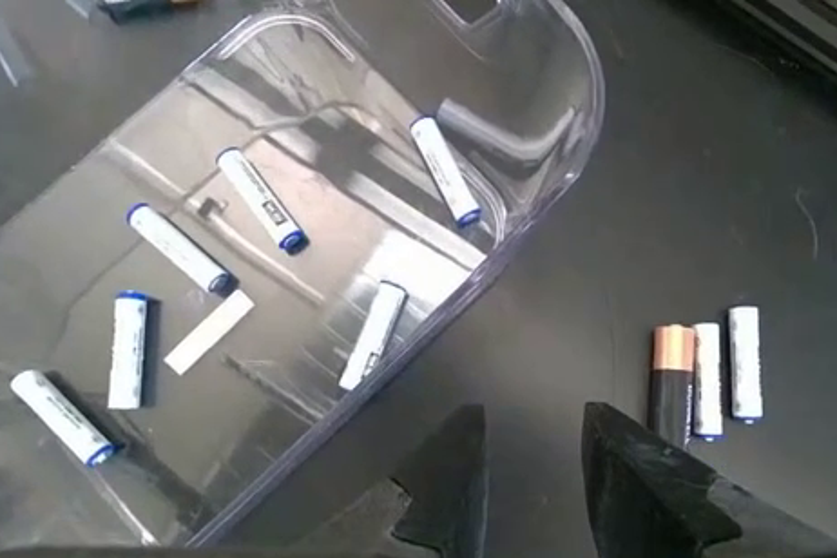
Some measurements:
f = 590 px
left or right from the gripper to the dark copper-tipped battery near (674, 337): right
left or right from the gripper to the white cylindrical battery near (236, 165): left
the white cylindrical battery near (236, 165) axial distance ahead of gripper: 137 millimeters
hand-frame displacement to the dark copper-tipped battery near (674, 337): right: 61 millimeters, down: 22 millimeters, forward: 103 millimeters
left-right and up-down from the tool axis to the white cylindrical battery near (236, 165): left: 102 millimeters, up: 35 millimeters
